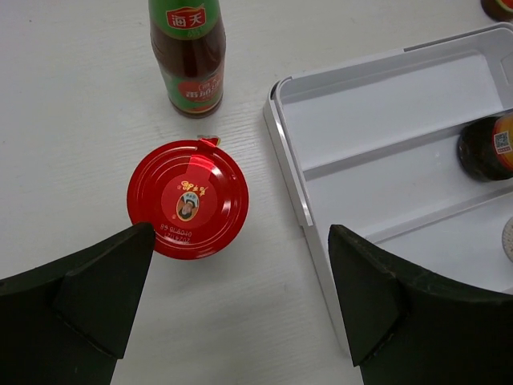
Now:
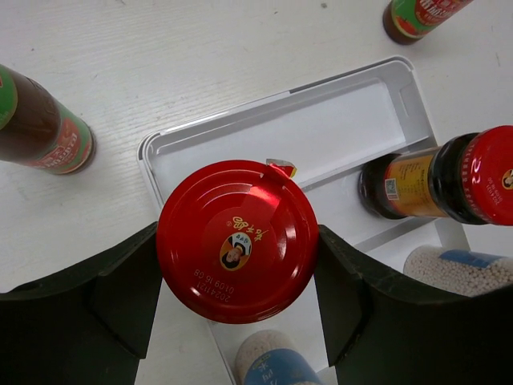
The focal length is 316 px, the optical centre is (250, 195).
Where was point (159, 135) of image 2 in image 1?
[290, 78]
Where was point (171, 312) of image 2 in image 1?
[279, 252]
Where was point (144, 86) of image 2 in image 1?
[264, 47]
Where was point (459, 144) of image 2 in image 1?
out of view
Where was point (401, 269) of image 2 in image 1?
[501, 235]
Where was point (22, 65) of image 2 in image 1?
hidden
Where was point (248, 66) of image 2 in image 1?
[355, 35]
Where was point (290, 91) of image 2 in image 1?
[404, 50]
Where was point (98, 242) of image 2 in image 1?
hidden
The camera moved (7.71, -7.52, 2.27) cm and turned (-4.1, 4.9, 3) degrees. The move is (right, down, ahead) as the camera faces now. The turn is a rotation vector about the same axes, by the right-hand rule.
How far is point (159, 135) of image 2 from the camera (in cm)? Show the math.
Same point in image 1: (290, 78)
Lens distortion: small
Corrected for the turn = (290, 78) rotated by (4.1, -4.9, -3) degrees = (257, 51)
Parallax in x = 257 − 159 = 98 px
Pixels from centre = 257 − 250 = 7 px
Depth = (focal length × move right − pixels from centre × move ahead) ÷ parallax = (316 × 7.71 − 7 × 2.27) ÷ 98 = (2436.36 − 15.89) ÷ 98 = 2420.47 ÷ 98 = 24.7 cm
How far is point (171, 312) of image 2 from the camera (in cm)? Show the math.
Same point in image 1: (279, 252)
Lens distortion: small
Corrected for the turn = (279, 252) rotated by (4.1, -4.9, -3) degrees = (254, 228)
Parallax in y = 228 − 312 = -84 px
Pixels from centre = 228 − 195 = 33 px
Depth = (focal length × move down − pixels from centre × move ahead) ÷ parallax = (316 × (-7.52) − 33 × 2.27) ÷ (-84) = (-2376.32 − 74.91) ÷ (-84) = -2451.23 ÷ (-84) = 29.2 cm
